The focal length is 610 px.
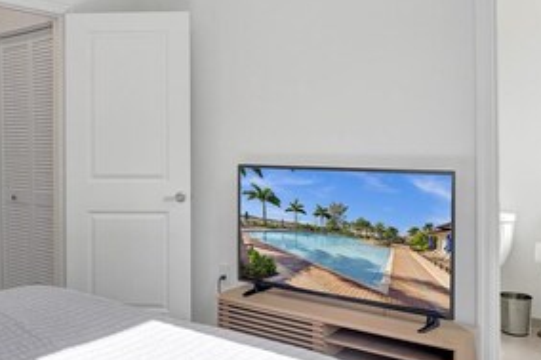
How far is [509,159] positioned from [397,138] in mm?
1613

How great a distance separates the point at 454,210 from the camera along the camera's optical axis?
3001 mm

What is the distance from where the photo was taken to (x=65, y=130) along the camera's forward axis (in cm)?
354

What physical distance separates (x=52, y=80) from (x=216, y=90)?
43.3 inches

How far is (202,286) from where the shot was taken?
3.92m

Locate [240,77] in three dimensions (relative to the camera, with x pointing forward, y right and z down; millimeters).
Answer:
(3694, -188, -622)

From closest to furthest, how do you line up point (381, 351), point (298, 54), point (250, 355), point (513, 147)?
1. point (250, 355)
2. point (381, 351)
3. point (298, 54)
4. point (513, 147)

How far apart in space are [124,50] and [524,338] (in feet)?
10.1

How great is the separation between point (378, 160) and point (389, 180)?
0.20 m

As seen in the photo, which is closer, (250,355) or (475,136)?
(250,355)

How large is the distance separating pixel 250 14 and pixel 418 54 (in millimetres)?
1011

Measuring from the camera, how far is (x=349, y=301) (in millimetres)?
3234

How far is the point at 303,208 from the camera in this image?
332 cm

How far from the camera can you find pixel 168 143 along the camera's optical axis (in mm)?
3645

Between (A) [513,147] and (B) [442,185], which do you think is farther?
(A) [513,147]

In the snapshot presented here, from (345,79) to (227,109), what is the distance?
2.50 feet

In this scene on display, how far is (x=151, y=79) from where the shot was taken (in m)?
3.61

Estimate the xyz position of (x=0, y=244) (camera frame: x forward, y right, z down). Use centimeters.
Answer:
(424, -198, 49)

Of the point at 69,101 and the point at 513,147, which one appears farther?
the point at 513,147

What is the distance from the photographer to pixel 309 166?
3388 millimetres

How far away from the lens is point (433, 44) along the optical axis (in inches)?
124

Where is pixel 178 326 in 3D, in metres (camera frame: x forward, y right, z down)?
(1.82, -0.28, 0.43)

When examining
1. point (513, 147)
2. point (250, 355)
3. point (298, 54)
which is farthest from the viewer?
point (513, 147)
